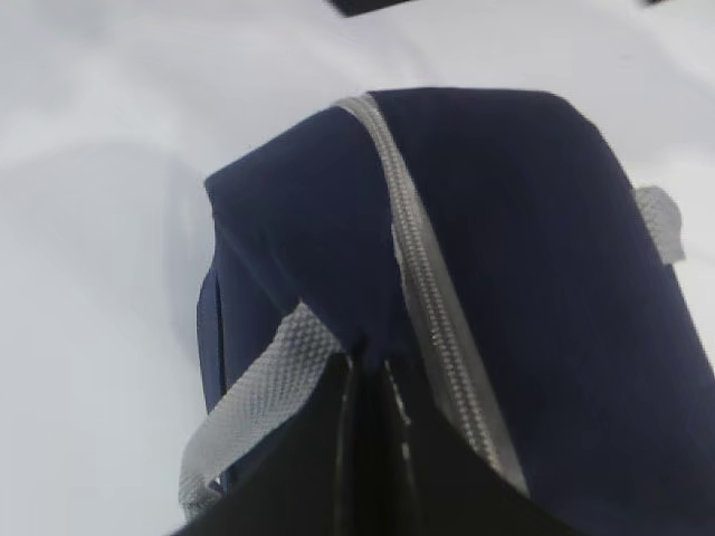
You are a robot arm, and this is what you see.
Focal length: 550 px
### What's the depth to the spot at pixel (32, 152)?
32.7 centimeters.

### distance camera the spot at pixel (65, 409)
29.7 centimeters.

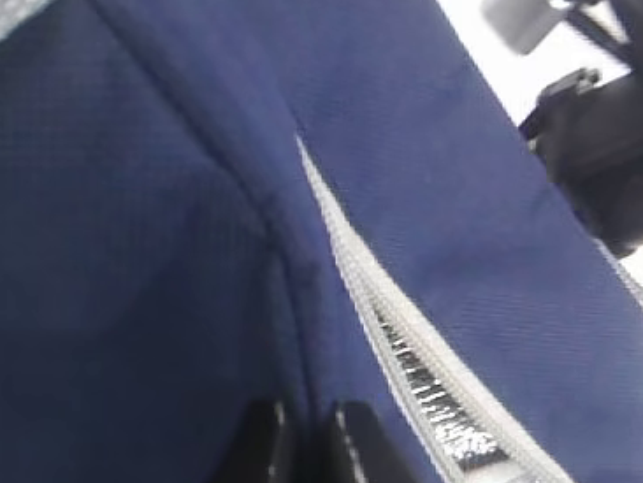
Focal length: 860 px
### What's the depth to the spot at pixel (122, 334)?
11.9 centimeters.

### distance camera the spot at pixel (115, 343)
12.0 centimeters.

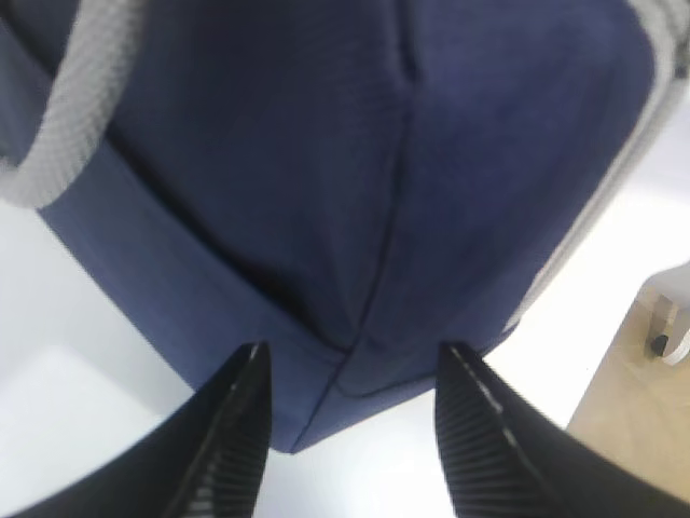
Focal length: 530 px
### What's the depth to the spot at pixel (657, 457)?
116.5 centimeters.

### distance camera the spot at pixel (263, 353)
11.1 centimeters.

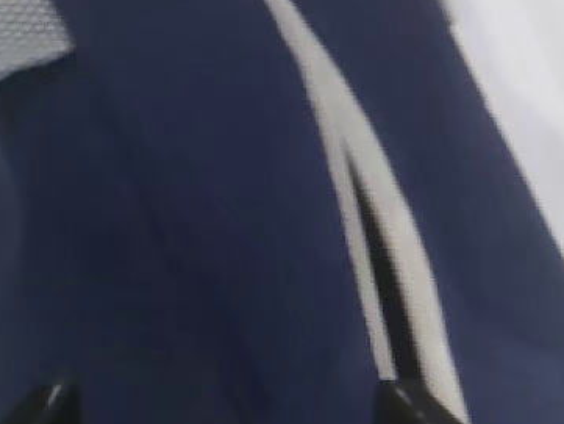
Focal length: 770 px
### What's the depth to the spot at pixel (91, 384)?
14.5 centimeters.

### distance camera the spot at pixel (46, 373)
15.4 centimeters.

